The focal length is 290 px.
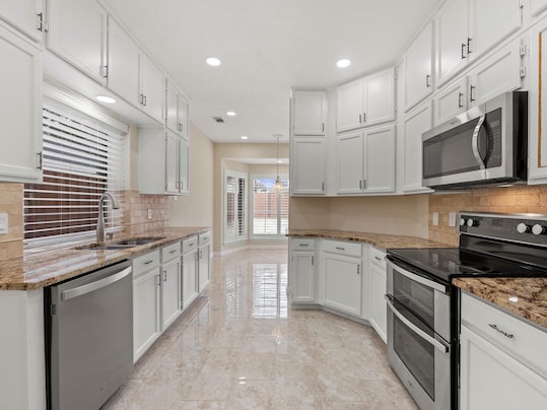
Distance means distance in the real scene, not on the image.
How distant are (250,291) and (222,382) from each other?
7.04ft

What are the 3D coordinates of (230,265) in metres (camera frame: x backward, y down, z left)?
(-6.02, 1.24, 0.86)

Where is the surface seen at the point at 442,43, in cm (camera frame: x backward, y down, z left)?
(-213, -120, -126)

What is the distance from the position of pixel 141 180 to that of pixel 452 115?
10.2 feet

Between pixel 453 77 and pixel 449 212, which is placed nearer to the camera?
pixel 453 77

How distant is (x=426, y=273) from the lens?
163 cm

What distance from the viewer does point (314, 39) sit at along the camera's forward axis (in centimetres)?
258

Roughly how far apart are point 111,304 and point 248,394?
1.06 metres

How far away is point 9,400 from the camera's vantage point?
1.35 meters

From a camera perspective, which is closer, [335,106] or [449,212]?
[449,212]

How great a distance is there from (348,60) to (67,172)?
2.78m

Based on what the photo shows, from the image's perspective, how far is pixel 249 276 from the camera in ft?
16.7

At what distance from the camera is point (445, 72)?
2100mm

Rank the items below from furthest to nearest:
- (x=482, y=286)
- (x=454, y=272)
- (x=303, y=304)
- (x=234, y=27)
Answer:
1. (x=303, y=304)
2. (x=234, y=27)
3. (x=454, y=272)
4. (x=482, y=286)

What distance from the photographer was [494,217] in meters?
1.77

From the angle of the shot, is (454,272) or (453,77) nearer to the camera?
(454,272)

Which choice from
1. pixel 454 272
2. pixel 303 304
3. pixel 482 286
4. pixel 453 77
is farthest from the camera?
pixel 303 304

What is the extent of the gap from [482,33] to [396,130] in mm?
1281

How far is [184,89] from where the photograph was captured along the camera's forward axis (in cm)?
378

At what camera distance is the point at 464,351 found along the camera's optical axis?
134cm

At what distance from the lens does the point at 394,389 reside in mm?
1965

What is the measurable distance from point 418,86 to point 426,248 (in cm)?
139

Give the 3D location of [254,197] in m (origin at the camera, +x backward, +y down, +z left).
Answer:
(-8.27, -0.21, 0.52)
